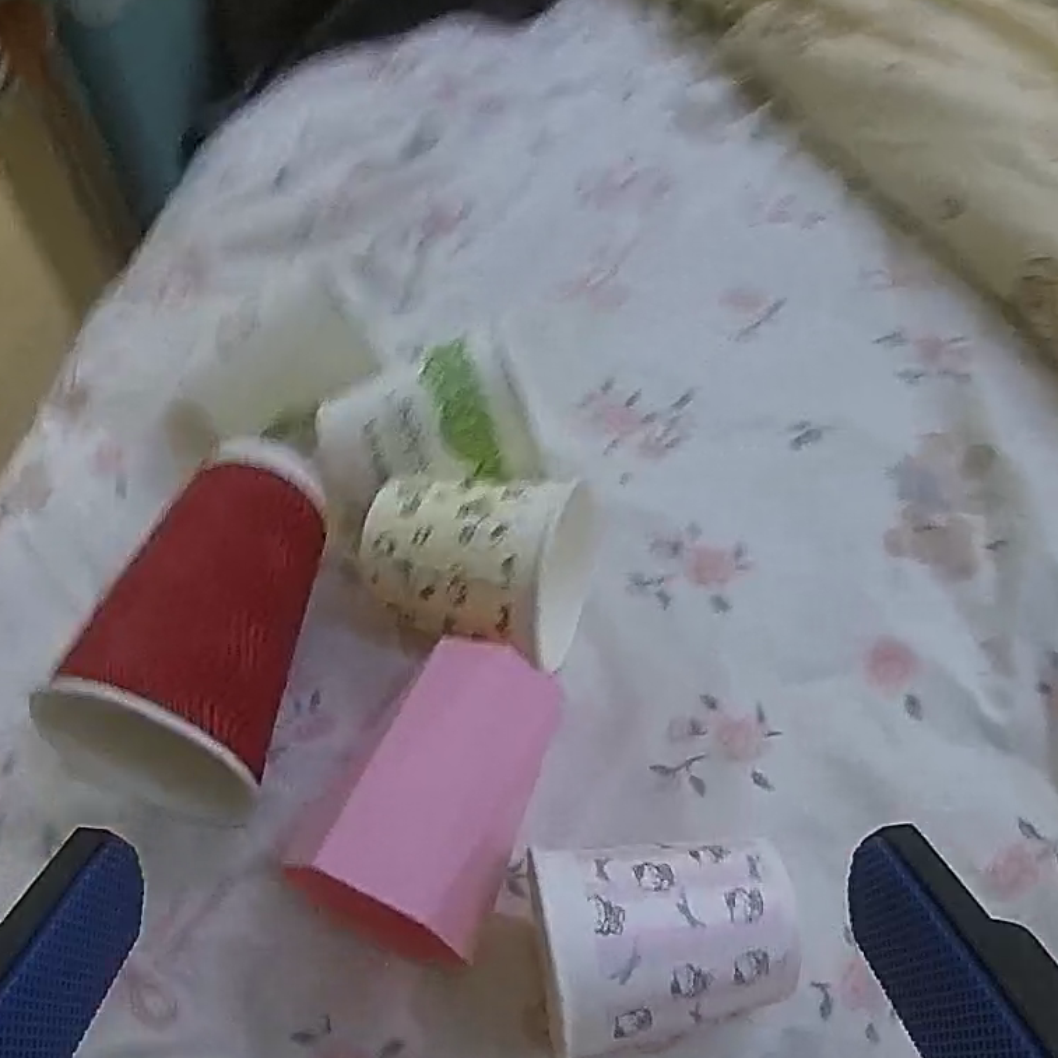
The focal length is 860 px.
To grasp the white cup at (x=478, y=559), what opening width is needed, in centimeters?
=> 5 centimeters.
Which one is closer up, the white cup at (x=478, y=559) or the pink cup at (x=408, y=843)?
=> The pink cup.
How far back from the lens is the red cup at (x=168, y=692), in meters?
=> 0.25 meters.
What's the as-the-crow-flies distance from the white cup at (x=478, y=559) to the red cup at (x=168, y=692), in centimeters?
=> 11 centimeters.
